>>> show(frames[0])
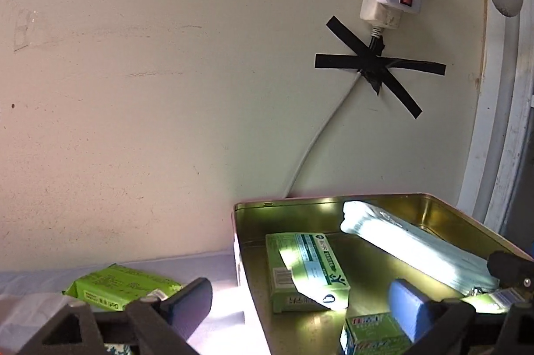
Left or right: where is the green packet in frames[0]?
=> Left
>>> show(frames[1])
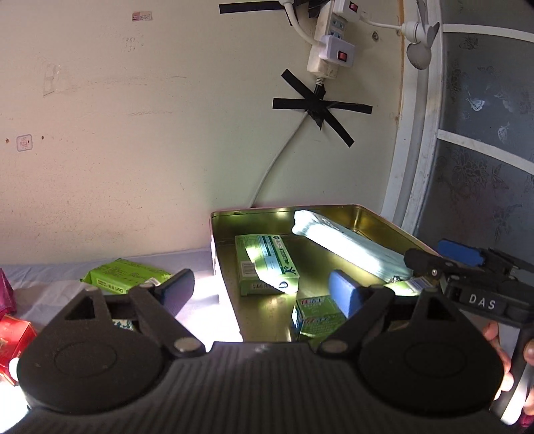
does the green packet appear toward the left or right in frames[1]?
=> Left
